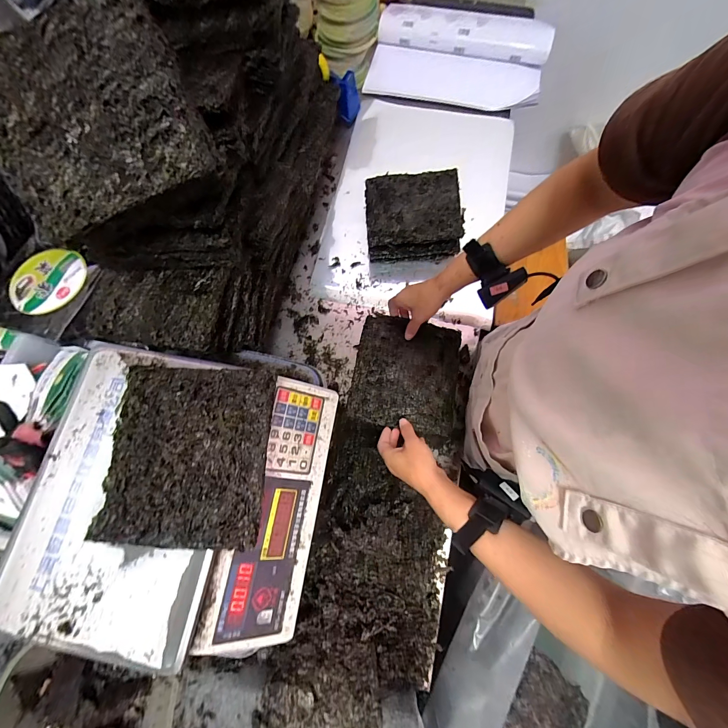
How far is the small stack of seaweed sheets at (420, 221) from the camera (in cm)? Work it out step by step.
Edge pixels: (365, 215), (463, 215)
True size ≈ 22.4 cm
Size in pixels = 463 - 365 = 98 px
Focal length ≈ 320 px
Distance from the camera = focal length * true size / size in pixels = 320 * 22.4 / 98 = 73.1 cm
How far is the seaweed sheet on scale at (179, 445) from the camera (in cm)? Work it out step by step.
Edge pixels: (86, 538), (273, 376)
True size ≈ 28.1 cm
Size in pixels = sqrt((273 - 86)^2 + (538 - 376)^2) = 247 px
Distance from the camera = focal length * true size / size in pixels = 320 * 28.1 / 247 = 36.4 cm
